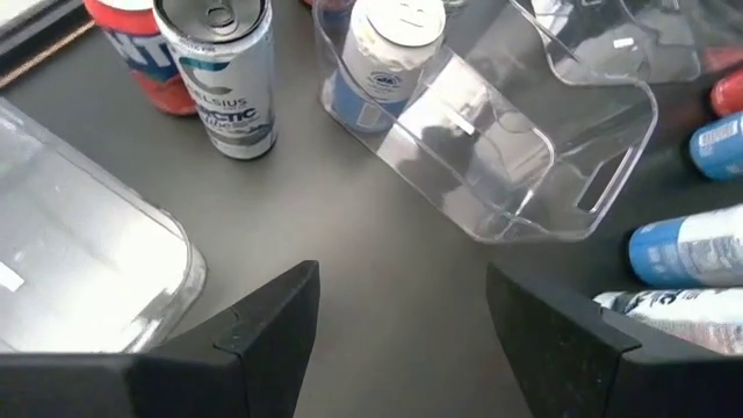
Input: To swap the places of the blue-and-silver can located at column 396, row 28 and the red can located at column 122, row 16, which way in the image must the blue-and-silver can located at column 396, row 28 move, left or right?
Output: Left.
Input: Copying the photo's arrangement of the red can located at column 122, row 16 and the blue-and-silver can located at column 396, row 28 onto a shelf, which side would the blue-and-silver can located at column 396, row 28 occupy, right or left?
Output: Right.
